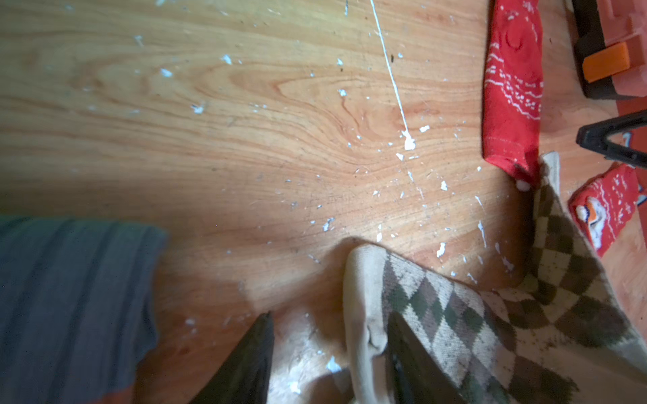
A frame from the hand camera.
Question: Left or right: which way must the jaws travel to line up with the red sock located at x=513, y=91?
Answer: right

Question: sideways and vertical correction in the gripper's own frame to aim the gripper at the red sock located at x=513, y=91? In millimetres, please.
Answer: 176 right; 73 up

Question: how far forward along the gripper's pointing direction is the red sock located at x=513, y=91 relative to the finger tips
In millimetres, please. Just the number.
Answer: 171

